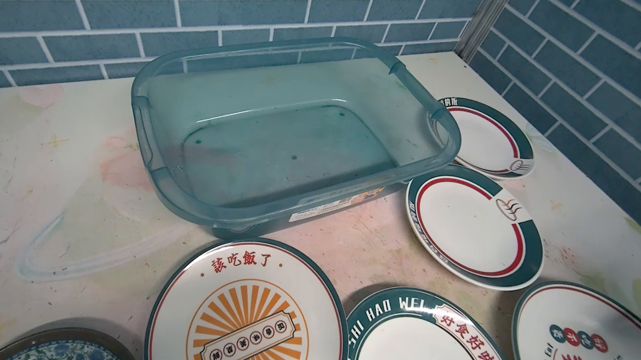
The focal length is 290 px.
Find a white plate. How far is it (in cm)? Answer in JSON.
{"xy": [245, 348], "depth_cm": 27.0}
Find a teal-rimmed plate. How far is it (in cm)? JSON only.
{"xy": [416, 339], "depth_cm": 29.8}
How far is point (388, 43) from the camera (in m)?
0.618
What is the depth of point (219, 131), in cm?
40.4
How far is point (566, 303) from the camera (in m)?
0.345
